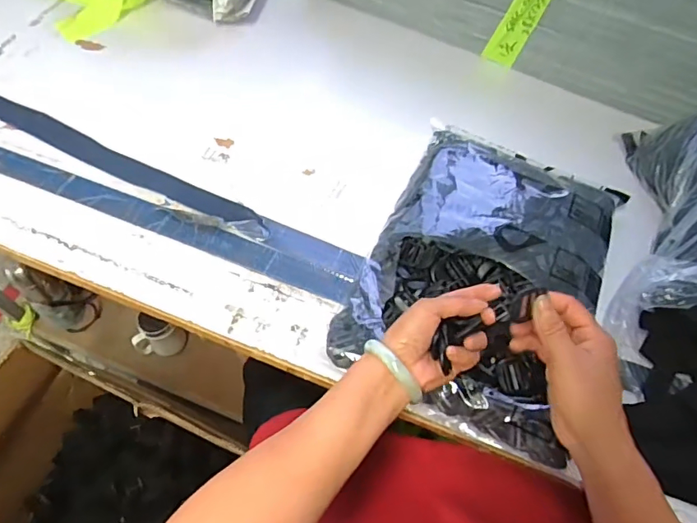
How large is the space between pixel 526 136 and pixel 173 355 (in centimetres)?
85.5

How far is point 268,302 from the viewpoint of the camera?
0.569m

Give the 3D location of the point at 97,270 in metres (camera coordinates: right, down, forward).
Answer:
(-0.301, 0.010, 0.575)

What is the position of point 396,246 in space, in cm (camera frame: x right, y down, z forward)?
(5.7, -1.8, 57.1)

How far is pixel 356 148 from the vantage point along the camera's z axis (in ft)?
2.410

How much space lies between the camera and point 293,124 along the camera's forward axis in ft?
2.464

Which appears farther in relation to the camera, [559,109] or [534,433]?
[559,109]

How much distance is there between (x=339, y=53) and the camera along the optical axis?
85.2 centimetres

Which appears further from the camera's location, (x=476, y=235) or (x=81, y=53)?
(x=81, y=53)

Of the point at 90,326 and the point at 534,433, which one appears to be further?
the point at 90,326

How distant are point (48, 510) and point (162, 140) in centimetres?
84.1

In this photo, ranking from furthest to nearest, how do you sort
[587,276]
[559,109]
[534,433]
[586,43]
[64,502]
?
[64,502] > [559,109] > [586,43] > [587,276] > [534,433]

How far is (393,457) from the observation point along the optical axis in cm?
68.3

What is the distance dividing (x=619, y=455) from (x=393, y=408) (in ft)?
0.568

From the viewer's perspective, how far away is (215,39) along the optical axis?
0.808 meters

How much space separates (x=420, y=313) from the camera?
1.419ft

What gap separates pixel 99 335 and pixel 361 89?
803 millimetres

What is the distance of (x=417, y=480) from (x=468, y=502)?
0.076 metres

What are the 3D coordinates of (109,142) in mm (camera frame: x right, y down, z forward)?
(-336, -167, 675)

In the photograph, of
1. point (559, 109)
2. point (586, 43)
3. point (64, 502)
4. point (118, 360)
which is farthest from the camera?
point (118, 360)

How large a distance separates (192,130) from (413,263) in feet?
1.253

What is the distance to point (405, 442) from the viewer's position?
69.4 cm

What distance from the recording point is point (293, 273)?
591mm
